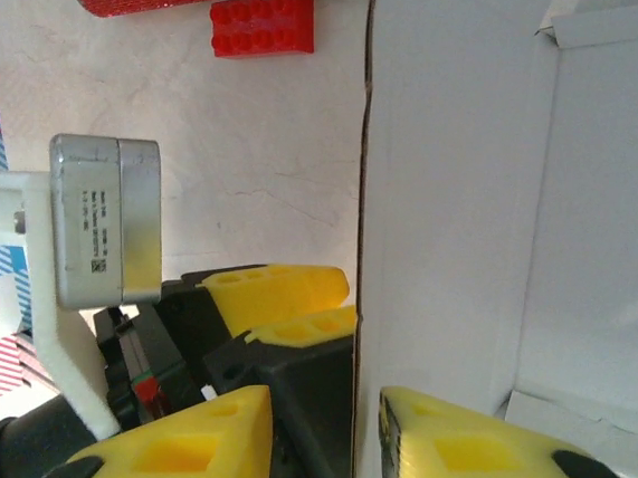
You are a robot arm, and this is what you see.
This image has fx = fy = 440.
For the red brick at x=262, y=20 versus pixel x=83, y=384, the deeper object is the red brick at x=262, y=20.
The range from the camera to pixel x=198, y=97 is 32.1 cm.
The direct distance between the red brick at x=262, y=20 and pixel x=215, y=64 works out to 6.4 cm.
The estimated depth of pixel x=515, y=436 from the camera is 6.8 cm.
